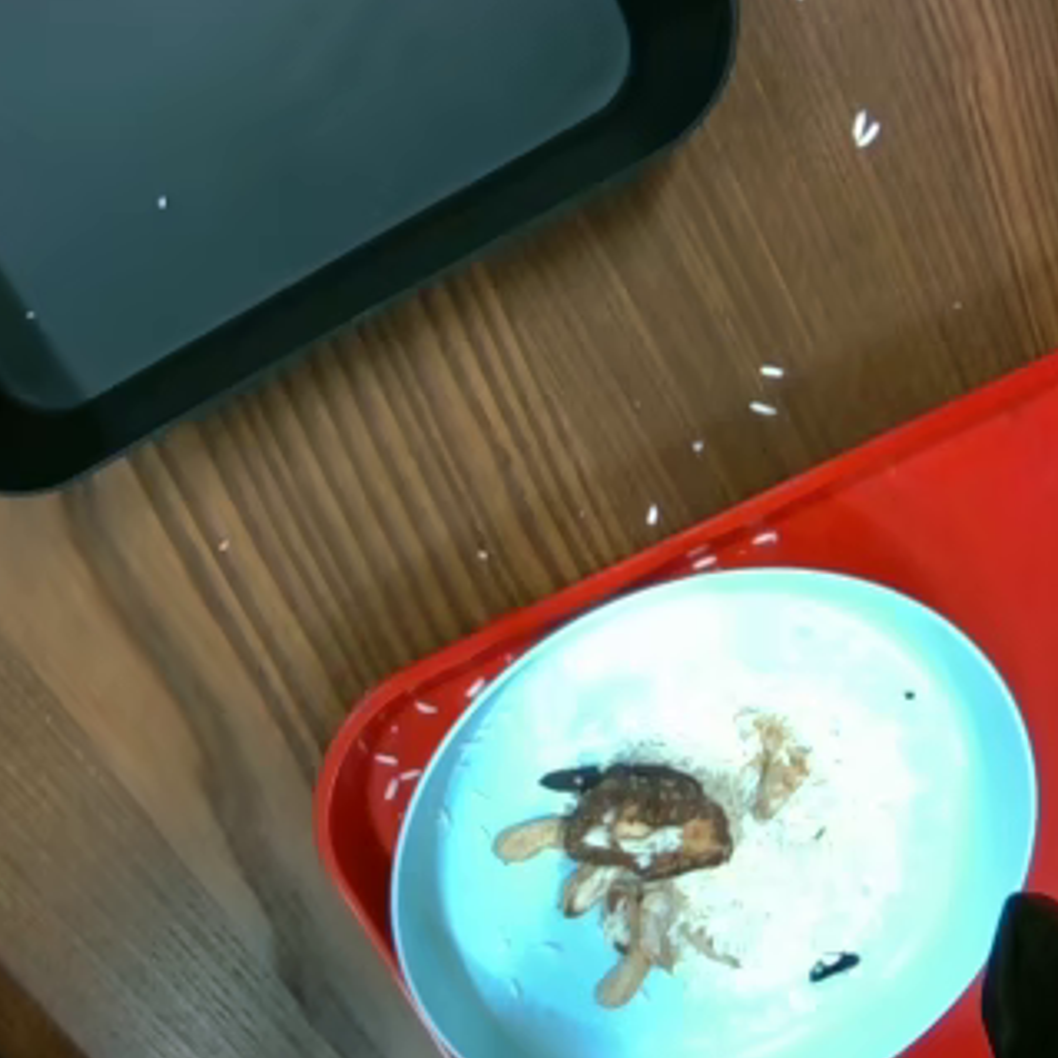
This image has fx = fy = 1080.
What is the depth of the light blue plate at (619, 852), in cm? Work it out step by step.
Actual size: about 18.1 cm
Opposite edges: (399, 852), (1029, 852)
Size in the image = 1029 - 399 = 630 px
Depth = focal length * actual size / size in the image = 1080 * 18.1 / 630 = 31.0 cm
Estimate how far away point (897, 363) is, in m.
0.280
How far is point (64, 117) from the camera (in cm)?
23.5
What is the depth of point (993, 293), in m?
0.276
